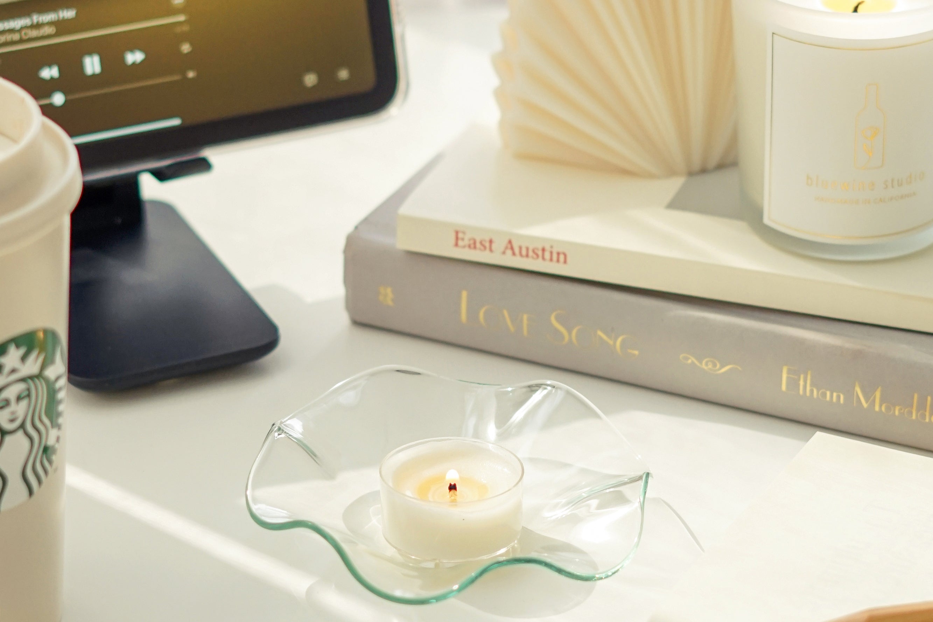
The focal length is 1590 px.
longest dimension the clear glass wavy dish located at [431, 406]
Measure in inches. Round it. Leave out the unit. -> 4
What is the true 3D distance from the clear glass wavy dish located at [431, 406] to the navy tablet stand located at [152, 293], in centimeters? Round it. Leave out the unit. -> 12
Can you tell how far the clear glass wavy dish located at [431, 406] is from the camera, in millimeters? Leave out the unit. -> 475
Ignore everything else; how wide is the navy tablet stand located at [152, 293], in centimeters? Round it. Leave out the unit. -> 7
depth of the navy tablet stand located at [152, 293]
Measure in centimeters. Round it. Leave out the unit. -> 54
